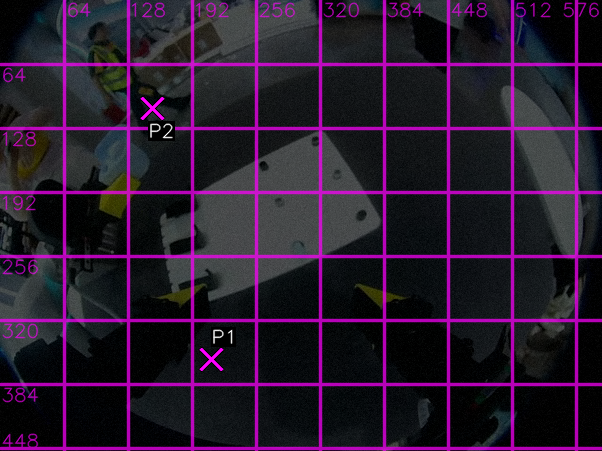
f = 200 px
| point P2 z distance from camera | 78.4 in |
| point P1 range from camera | 8.2 in |
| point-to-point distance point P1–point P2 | 122.1 in |
